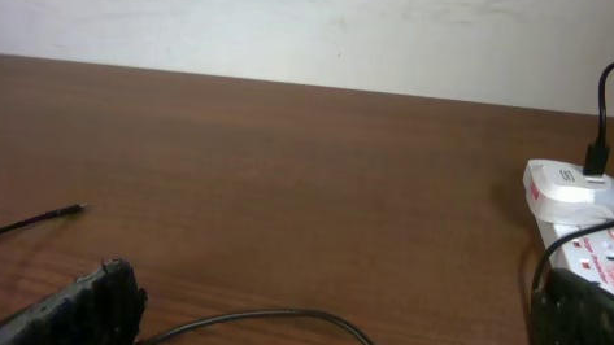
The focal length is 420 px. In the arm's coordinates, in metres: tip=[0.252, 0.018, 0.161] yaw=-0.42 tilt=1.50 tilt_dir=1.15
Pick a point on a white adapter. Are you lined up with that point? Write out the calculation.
White adapter: at (570, 197)
Spot straight below the gripper: below the picture
Error right in the picture ≈ 0.182 m
Error up in the picture ≈ 0.203 m
Picture right, in the arm's axes = (cos(yaw), sin(yaw)) = (cos(-0.42), sin(-0.42)) = (0.913, -0.408)
Picture up, in the arm's axes = (-sin(yaw), cos(yaw)) = (0.408, 0.913)
Move = error right · picture right + error up · picture up = 0.182 · (0.913, -0.408) + 0.203 · (0.408, 0.913) = (0.249, 0.111) m
Goal = tip + move = (0.252, 0.018) + (0.249, 0.111) = (0.501, 0.129) m
Distance to move = √(0.249² + 0.111²) = 0.273 m
Lined up (within 0.02 m)? 0.273 ≥ 0.02, so no
